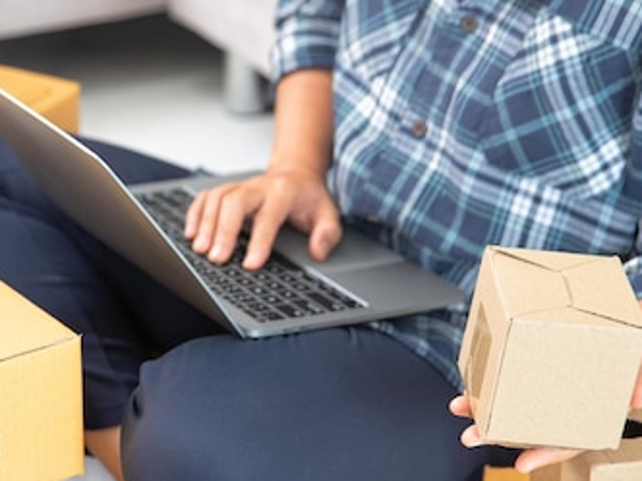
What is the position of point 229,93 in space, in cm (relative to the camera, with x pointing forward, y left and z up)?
(209, 12, 20)

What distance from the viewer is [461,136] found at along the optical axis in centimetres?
120

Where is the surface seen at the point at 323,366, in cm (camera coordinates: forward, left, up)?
(114, 0, -9)

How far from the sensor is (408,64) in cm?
125

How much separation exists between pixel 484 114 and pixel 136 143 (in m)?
0.87

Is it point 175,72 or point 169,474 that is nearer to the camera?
point 169,474

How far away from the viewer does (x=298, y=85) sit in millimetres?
1389

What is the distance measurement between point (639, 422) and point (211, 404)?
297 mm

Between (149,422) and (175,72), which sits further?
(175,72)

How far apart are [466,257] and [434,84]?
137mm

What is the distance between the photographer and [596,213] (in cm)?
118

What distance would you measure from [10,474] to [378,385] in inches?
10.6

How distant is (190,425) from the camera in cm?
110

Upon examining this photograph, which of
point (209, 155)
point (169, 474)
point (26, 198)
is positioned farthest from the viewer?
point (209, 155)

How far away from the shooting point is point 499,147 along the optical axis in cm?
119

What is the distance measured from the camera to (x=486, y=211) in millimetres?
1200

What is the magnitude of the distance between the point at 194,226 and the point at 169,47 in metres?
1.11

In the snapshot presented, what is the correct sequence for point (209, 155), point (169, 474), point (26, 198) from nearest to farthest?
point (169, 474), point (26, 198), point (209, 155)

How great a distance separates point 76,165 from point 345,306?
9.0 inches

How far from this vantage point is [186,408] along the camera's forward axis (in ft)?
3.65

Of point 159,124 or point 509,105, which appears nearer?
point 509,105

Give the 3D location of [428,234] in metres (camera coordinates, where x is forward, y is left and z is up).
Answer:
(1.23, -0.08, 0.00)

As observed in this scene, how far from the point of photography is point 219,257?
1226 millimetres
